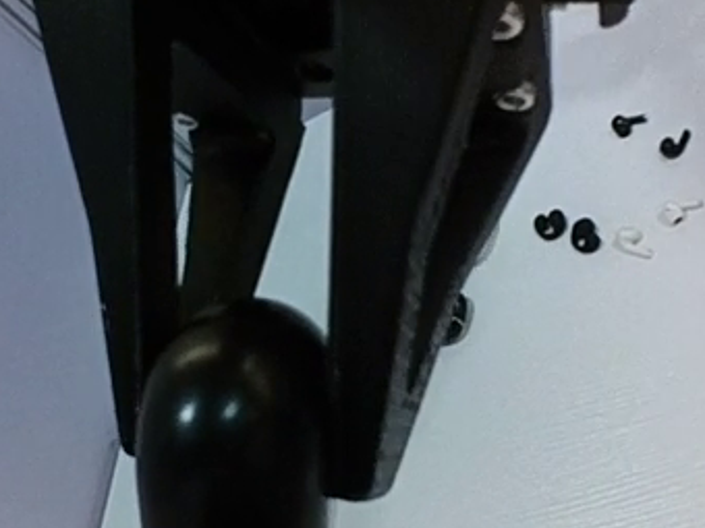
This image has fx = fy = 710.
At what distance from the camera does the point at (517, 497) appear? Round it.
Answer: approx. 44 centimetres
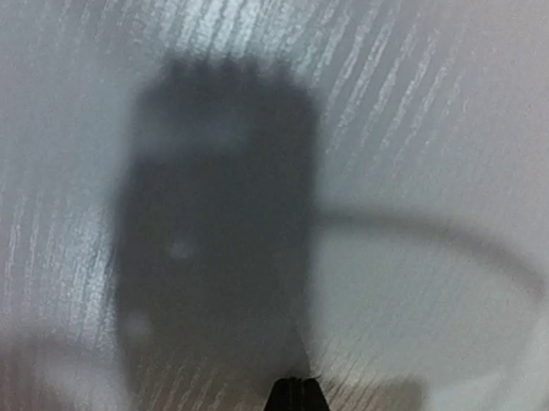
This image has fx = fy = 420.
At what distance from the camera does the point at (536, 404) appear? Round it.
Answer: approx. 11 centimetres
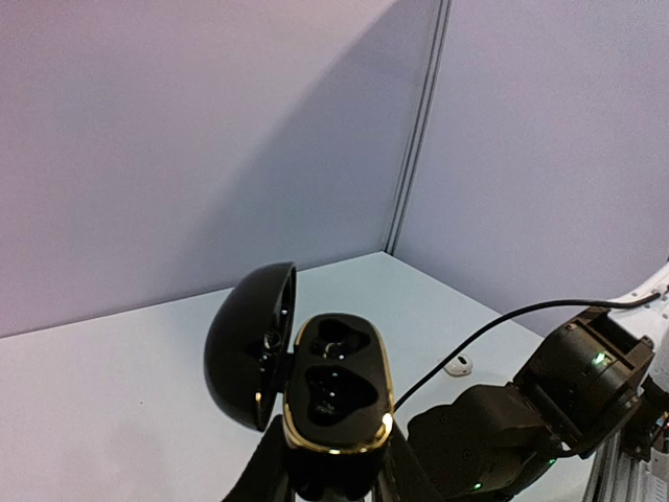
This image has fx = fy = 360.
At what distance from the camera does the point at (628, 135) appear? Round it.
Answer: approx. 56 centimetres
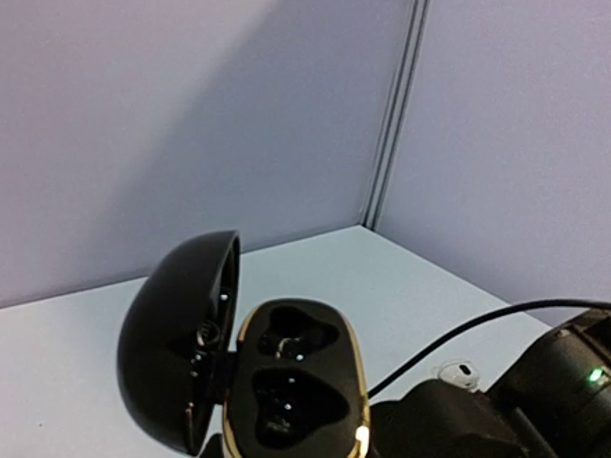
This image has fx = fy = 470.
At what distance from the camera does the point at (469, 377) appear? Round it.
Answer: approx. 56 centimetres
